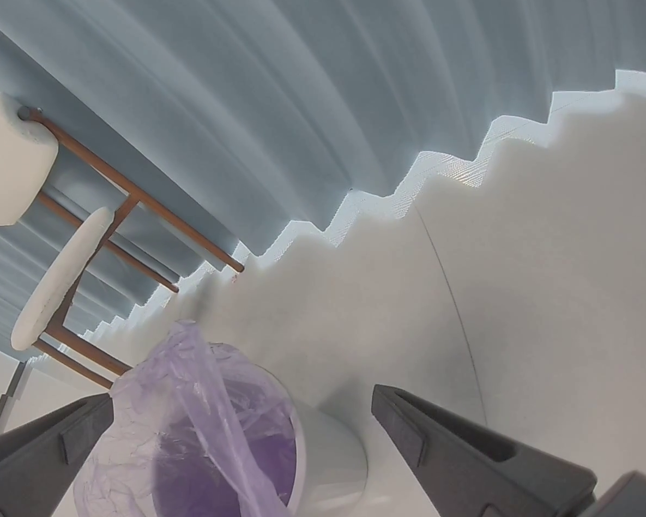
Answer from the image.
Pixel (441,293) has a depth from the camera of 489 millimeters.
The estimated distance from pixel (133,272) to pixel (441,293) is 990 millimeters.
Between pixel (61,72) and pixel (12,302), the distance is 1451 millimeters.
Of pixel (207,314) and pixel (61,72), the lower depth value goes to pixel (61,72).
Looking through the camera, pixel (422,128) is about 599 millimeters away.
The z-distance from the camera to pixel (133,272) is 891 millimeters.
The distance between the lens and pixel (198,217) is 706 millimeters.
